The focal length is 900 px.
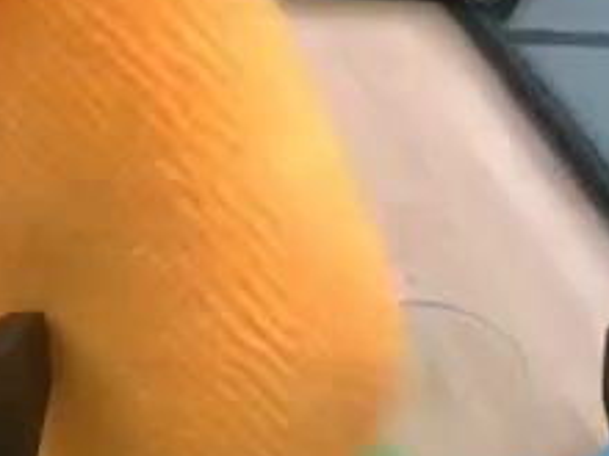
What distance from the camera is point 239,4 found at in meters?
0.104

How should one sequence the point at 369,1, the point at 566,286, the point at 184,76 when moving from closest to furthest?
the point at 184,76
the point at 566,286
the point at 369,1

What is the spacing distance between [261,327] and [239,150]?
20mm

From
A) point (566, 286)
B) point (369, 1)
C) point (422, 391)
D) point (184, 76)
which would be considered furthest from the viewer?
point (369, 1)

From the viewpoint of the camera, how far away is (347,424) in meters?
0.107

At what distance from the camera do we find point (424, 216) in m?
0.531

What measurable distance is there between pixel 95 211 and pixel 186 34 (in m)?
0.023

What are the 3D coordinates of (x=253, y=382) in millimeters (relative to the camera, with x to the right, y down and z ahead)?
(-6, 17, 102)

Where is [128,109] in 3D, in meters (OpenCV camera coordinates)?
(-0.020, -0.013, 0.100)

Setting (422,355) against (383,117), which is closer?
(422,355)

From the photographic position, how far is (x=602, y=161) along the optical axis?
0.609 meters

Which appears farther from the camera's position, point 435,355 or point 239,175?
point 435,355

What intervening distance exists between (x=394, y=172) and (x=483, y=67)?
163 millimetres

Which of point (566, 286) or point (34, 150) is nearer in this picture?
point (34, 150)

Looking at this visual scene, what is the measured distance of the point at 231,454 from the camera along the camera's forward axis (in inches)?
4.09

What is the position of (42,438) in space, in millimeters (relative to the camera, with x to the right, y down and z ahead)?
(-32, 26, 110)

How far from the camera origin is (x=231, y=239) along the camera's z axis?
3.97 inches

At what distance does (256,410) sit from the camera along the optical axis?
0.103m

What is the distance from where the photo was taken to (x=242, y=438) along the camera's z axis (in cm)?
10.3

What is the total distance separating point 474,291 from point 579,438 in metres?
0.093

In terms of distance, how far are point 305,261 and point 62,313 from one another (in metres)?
0.030

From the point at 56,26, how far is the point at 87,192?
0.019 metres

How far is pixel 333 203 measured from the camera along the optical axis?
0.107 m
